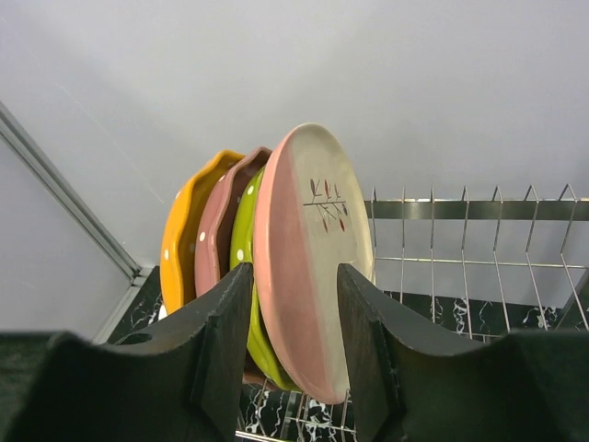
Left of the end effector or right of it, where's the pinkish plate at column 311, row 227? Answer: Right
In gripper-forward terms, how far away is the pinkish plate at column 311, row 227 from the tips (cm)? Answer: Approximately 8.2cm
